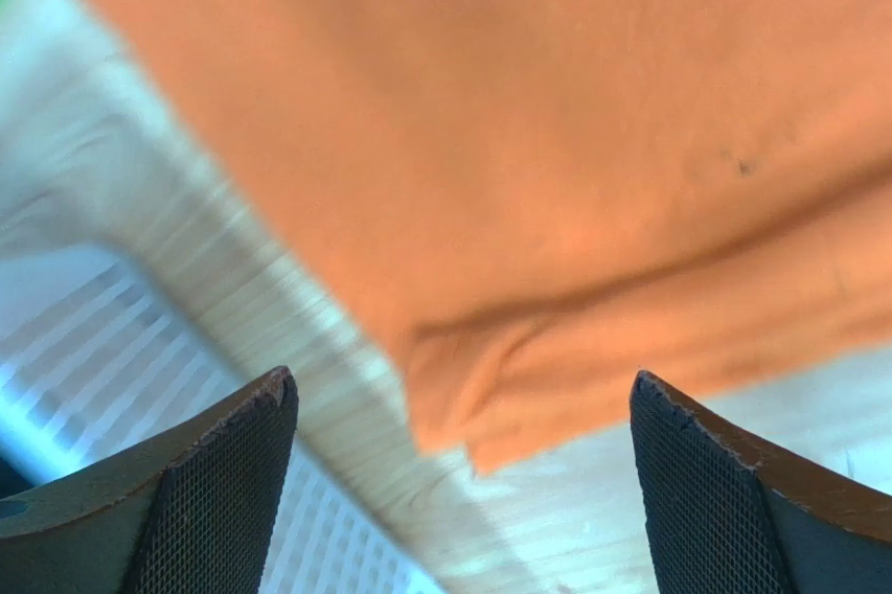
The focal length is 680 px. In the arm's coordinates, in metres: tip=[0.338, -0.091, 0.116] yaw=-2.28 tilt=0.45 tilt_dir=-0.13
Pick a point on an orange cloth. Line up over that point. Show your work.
Orange cloth: pixel (689, 144)
Where the gripper would land: (538, 217)
Gap right in the picture ≈ 0.046 m
Gap up in the picture ≈ 0.030 m
Picture right, in the arm's axes = (cos(yaw), sin(yaw)) = (cos(-2.28), sin(-2.28)) = (-0.651, -0.759)
Picture up, in the arm's axes = (-sin(yaw), cos(yaw)) = (0.759, -0.651)
Move = gap right · picture right + gap up · picture up = 0.046 · (-0.651, -0.759) + 0.030 · (0.759, -0.651) = (-0.007, -0.054) m
Target = tip + move = (0.338, -0.091) + (-0.007, -0.054) = (0.331, -0.145) m
Distance to move = √((-0.007)² + (-0.054)²) = 0.054 m
Lined up before the move (within 0.02 m)? 0.054 ≥ 0.02, so no
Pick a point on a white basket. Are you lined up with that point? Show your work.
White basket: pixel (66, 359)
Where the gripper would land: (538, 217)
Gap right in the picture ≈ -0.143 m
Gap up in the picture ≈ -0.038 m
Picture right, in the arm's axes = (cos(yaw), sin(yaw)) = (cos(-2.28), sin(-2.28)) = (-0.651, -0.759)
Picture up, in the arm's axes = (-sin(yaw), cos(yaw)) = (0.759, -0.651)
Move = gap right · picture right + gap up · picture up = -0.143 · (-0.651, -0.759) + (-0.038) · (0.759, -0.651) = (0.064, 0.133) m
Target = tip + move = (0.338, -0.091) + (0.064, 0.133) = (0.402, 0.042) m
Distance to move = √(0.064² + 0.133²) = 0.148 m
Lined up (within 0.02 m)? 0.148 ≥ 0.02, so no
